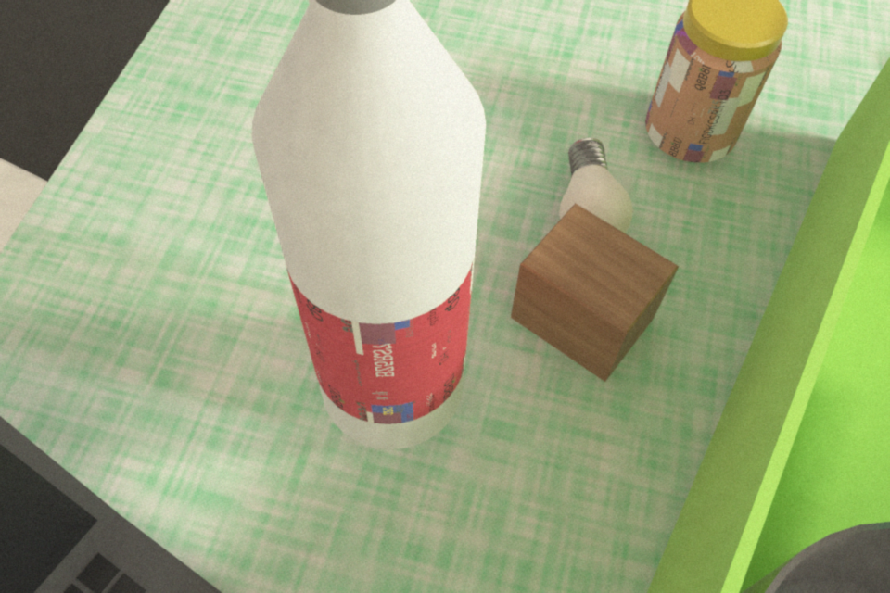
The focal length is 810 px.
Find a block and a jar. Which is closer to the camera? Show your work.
Block: pixel (591, 290), depth ~ 46.4 cm
Jar: pixel (714, 76), depth ~ 52.3 cm
Compare the depths: 46.4 < 52.3
Answer: block
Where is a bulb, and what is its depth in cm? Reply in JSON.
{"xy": [595, 185], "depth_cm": 52.7}
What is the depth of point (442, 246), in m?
0.316
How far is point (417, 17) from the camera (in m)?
0.266
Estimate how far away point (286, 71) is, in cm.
27.2
